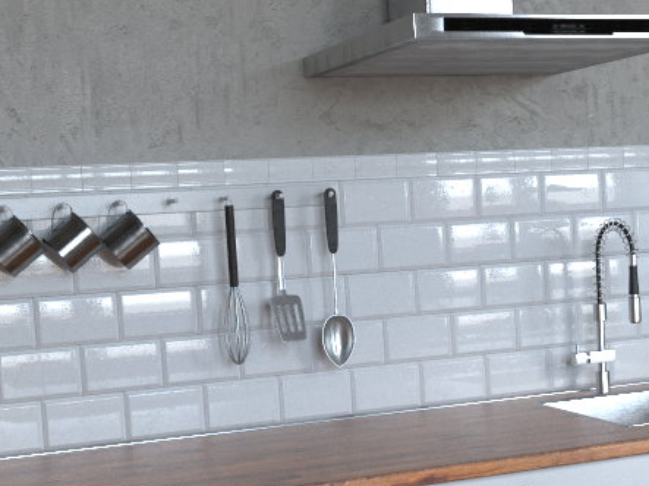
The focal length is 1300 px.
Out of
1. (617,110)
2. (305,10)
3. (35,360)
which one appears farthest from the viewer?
(617,110)

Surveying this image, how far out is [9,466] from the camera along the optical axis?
2.90 m

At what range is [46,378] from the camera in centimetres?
306

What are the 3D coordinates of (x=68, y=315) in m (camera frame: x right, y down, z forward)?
(-0.60, 0.17, 3.07)

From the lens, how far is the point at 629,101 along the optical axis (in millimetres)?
3608

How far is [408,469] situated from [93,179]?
1.06m

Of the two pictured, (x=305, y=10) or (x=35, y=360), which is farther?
(x=305, y=10)

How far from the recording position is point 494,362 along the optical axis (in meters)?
3.43

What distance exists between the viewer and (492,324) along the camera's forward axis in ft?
11.2

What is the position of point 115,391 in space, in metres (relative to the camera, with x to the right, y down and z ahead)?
(-0.50, 0.35, 3.11)

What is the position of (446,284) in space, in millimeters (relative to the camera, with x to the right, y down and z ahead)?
(319, 109, 3381)

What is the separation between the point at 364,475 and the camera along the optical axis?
2548 mm

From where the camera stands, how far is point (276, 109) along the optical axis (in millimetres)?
3278

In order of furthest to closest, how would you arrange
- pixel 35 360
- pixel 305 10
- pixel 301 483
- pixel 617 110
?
pixel 617 110
pixel 305 10
pixel 35 360
pixel 301 483

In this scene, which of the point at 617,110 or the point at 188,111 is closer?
the point at 188,111

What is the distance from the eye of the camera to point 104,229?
3.10 metres

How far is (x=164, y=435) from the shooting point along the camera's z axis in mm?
3152

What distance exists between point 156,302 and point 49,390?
32 cm

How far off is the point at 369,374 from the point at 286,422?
249 mm

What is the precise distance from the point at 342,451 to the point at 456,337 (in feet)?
2.25

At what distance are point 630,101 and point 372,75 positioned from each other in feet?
2.62

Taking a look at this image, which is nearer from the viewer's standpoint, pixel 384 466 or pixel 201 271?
pixel 384 466

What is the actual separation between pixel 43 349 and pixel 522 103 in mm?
1411
